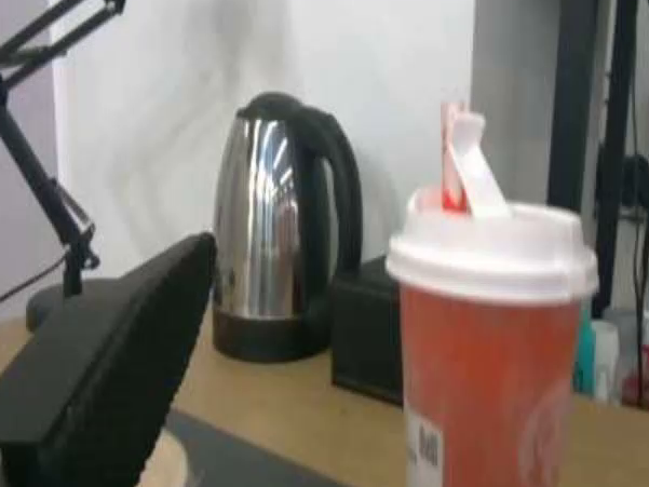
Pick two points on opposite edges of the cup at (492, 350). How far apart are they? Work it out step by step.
True size: about 6.5 cm
Endpoints: (403, 350), (575, 350)
Size in the image = 575 - 403 = 172 px
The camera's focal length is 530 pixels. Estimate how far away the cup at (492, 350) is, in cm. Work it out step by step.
Depth = focal length * true size / size in the image = 530 * 6.5 / 172 = 20.0 cm
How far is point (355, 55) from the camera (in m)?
0.679
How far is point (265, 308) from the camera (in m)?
0.622
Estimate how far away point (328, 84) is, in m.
0.706
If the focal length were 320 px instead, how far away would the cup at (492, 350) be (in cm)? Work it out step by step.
Depth = focal length * true size / size in the image = 320 * 6.5 / 172 = 12.1 cm
